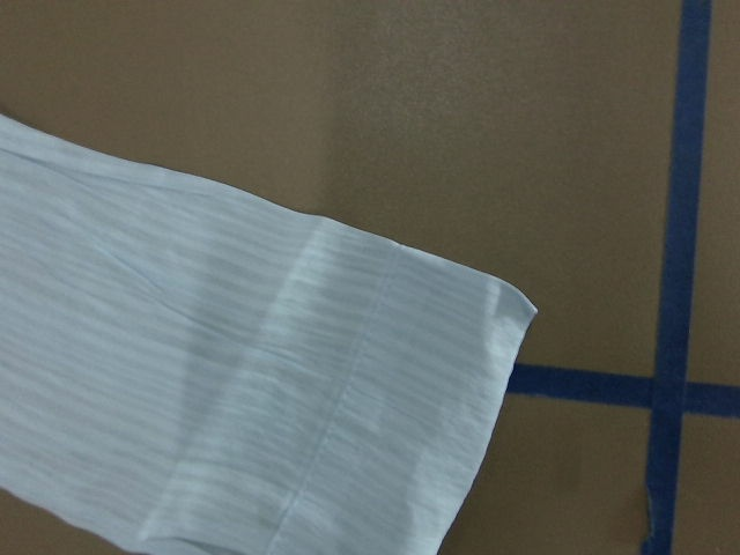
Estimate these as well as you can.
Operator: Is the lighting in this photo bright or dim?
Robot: Fairly dim
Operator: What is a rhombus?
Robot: A rhombus is a four-sided shape whose sides are all the same length.
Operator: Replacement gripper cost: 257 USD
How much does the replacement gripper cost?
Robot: 257 USD
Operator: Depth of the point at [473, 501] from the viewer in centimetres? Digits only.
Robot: 17.2
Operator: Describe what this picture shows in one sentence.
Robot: A piece of white striped fabric with a stitched hem lies on a brown surface marked with crossing strips of blue tape.
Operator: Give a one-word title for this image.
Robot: Fabric
